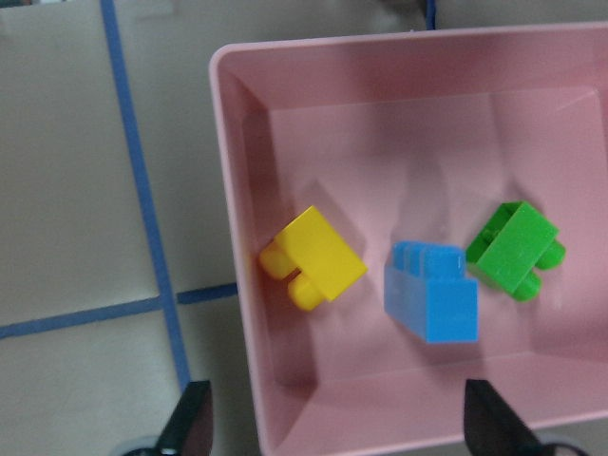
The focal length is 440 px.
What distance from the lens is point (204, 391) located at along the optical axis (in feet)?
0.453

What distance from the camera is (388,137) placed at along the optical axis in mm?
374

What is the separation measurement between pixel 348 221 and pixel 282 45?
0.160m

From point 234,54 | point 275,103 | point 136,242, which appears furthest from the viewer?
point 136,242

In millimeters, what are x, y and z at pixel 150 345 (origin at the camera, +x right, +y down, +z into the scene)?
(-131, 97, 371)

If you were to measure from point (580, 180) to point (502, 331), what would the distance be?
0.148 meters

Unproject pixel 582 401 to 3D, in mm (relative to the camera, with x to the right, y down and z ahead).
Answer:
(182, 113, 289)

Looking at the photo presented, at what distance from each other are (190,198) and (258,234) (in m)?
0.070

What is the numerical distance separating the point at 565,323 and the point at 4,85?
0.517m

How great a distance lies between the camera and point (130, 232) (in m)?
0.368

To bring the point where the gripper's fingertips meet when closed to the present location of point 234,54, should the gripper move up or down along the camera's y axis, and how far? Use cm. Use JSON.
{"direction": "up", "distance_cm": 16.0}

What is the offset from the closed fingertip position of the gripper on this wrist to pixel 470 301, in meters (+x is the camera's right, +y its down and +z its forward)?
(0.093, -0.011, 0.123)

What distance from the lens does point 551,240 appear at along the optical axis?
0.340m

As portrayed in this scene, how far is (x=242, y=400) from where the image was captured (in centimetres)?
37.4

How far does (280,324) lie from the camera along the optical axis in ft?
1.182

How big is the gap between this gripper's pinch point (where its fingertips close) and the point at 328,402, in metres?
0.180

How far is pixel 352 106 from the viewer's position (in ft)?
1.217

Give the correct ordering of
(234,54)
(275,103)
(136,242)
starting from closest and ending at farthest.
(234,54)
(275,103)
(136,242)

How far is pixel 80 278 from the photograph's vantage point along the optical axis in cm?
36.7

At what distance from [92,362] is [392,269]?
26.2 centimetres

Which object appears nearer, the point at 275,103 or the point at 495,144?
the point at 275,103

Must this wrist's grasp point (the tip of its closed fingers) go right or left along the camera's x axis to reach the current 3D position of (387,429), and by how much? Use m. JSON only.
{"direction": "right", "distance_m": 0.039}

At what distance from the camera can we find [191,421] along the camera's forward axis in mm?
121

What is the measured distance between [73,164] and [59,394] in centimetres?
19.3

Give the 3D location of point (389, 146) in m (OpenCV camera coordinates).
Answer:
(0.070, -0.071, 0.374)

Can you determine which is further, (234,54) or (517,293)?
(517,293)
